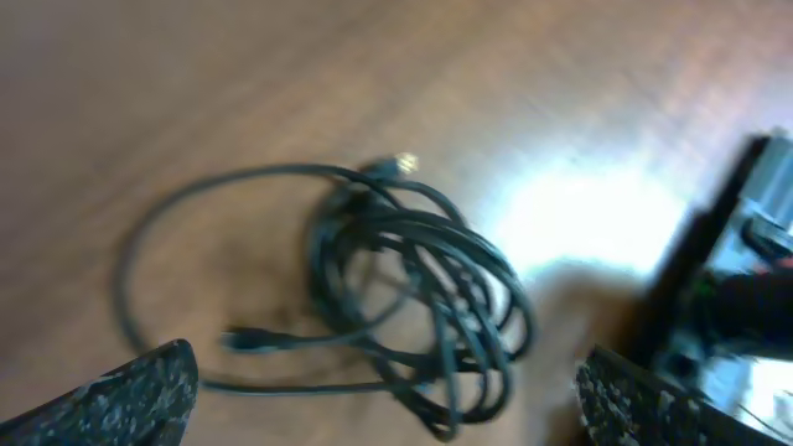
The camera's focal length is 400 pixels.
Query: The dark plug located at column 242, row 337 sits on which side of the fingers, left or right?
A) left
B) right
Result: A
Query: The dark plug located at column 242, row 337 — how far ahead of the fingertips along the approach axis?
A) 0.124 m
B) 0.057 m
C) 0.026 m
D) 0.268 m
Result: A
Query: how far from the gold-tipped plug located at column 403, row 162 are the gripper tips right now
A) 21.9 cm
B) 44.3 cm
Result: A
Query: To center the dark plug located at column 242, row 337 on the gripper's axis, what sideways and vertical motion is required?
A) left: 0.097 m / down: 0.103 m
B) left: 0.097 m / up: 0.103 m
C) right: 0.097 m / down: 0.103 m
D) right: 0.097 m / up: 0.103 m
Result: A
